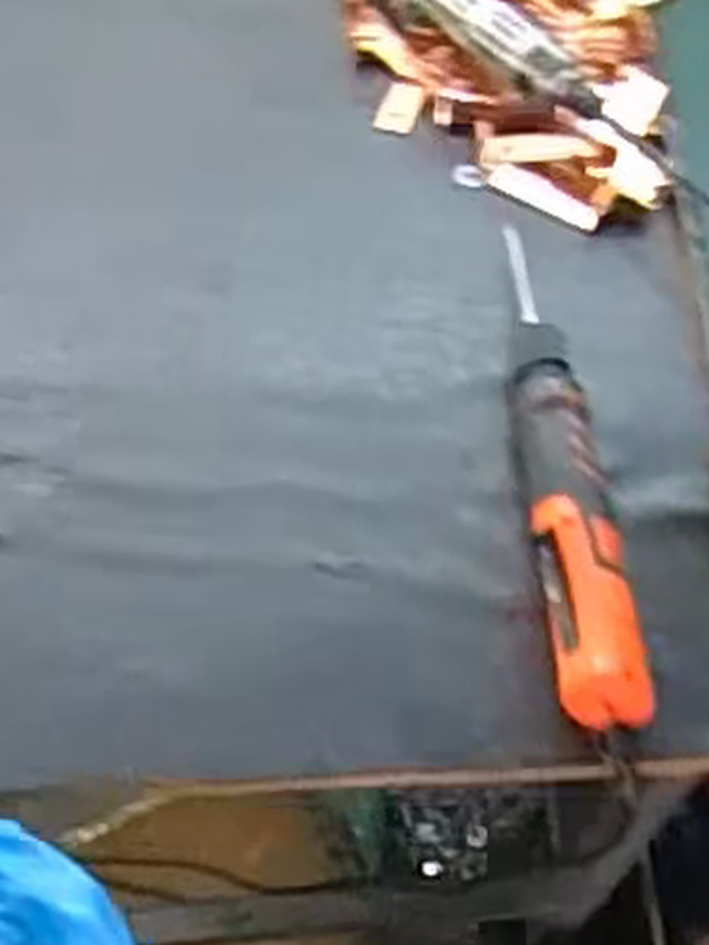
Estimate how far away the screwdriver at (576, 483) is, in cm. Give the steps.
Edge pixels: (516, 231), (610, 731)
True size across the view ≈ 27.1 cm
Size in the image = √((610 − 516)² + (731 − 231)²) = 509 px
Focal length ≈ 1380 px
Depth = focal length × true size ÷ size in the image = 1380 × 27.1 ÷ 509 = 73.5 cm
